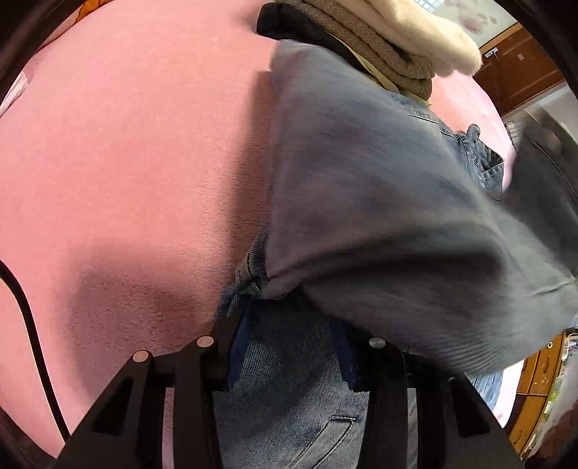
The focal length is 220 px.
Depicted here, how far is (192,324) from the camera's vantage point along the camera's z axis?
10.7 centimetres

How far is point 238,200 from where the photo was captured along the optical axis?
13.1cm

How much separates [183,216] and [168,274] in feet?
0.112

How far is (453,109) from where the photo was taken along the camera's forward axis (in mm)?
310

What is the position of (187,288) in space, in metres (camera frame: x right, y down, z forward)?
(-0.054, 0.024, 0.110)

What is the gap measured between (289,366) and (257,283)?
0.051m

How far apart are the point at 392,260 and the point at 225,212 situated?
0.095 meters

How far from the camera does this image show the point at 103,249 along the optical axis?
0.098 meters

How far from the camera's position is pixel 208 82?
143 mm

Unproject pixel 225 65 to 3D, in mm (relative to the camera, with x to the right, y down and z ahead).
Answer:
(-58, -166, 152)

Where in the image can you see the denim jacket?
(390, 216)

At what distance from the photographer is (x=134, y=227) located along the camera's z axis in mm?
107

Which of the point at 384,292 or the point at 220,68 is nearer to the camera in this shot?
the point at 384,292

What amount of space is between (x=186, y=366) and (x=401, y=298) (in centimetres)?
7.8

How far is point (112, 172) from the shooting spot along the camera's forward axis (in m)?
0.107

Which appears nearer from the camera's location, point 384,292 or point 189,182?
point 384,292

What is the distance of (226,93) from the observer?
146 millimetres
